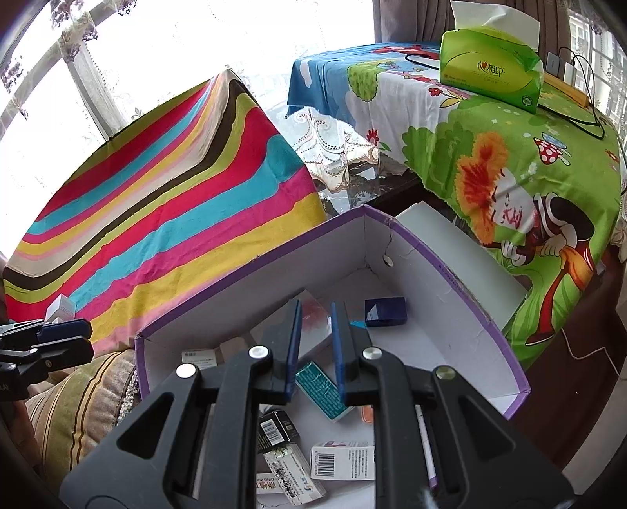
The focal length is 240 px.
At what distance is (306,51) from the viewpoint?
21.38 inches

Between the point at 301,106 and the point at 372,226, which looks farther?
the point at 301,106

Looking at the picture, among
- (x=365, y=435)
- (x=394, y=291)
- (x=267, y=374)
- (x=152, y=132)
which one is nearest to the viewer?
(x=267, y=374)

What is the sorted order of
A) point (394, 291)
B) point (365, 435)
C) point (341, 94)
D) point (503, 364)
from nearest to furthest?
1. point (503, 364)
2. point (365, 435)
3. point (394, 291)
4. point (341, 94)

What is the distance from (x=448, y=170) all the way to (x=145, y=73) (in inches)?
30.37

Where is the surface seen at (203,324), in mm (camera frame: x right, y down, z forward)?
(-129, 92, 239)

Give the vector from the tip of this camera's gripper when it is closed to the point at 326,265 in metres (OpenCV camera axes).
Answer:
(0.009, -0.011, 0.150)

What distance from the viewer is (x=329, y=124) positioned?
0.746 m

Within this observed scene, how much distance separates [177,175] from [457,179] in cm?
48.7

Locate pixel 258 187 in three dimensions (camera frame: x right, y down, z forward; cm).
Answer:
(-8.0, -7.5, 31.4)

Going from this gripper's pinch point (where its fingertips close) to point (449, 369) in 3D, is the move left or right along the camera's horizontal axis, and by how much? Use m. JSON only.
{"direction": "right", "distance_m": 0.044}

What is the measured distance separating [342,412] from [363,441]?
49 millimetres

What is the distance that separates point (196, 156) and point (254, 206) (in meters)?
0.259

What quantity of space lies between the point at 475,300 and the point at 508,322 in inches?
6.28

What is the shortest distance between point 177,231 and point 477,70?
438 millimetres

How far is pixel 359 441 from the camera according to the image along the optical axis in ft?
0.619

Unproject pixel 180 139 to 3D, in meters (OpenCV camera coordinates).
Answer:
(-0.337, -0.255, 0.483)

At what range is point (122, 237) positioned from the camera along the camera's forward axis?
335 mm

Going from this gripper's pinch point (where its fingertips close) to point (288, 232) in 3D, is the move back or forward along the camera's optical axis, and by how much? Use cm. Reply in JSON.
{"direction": "forward", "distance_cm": 12.3}

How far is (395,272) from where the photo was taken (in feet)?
0.882

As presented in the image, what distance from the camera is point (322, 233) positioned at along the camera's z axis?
23.8cm

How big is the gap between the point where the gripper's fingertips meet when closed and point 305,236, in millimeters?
112

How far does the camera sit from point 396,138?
12.65 inches

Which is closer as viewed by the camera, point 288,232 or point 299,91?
point 288,232

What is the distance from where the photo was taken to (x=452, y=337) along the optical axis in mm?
200

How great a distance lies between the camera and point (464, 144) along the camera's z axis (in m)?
0.211

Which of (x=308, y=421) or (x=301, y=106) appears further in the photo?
(x=301, y=106)
